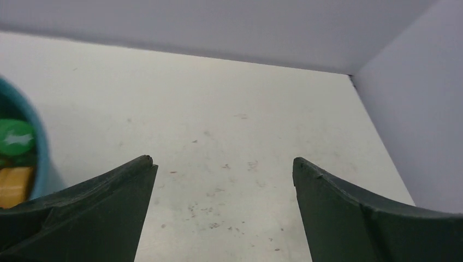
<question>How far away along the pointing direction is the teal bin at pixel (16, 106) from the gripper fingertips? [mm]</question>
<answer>78 millimeters or so.</answer>
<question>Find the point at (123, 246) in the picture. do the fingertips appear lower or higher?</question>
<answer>The fingertips are higher in the picture.</answer>
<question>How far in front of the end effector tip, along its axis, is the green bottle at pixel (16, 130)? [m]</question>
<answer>The green bottle at pixel (16, 130): 0.047 meters.</answer>
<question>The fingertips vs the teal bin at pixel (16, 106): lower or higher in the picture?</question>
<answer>In the picture, the fingertips appear lower than the teal bin at pixel (16, 106).</answer>
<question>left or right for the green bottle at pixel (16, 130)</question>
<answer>Should be left.</answer>
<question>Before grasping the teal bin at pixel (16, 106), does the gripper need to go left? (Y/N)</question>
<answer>Y</answer>
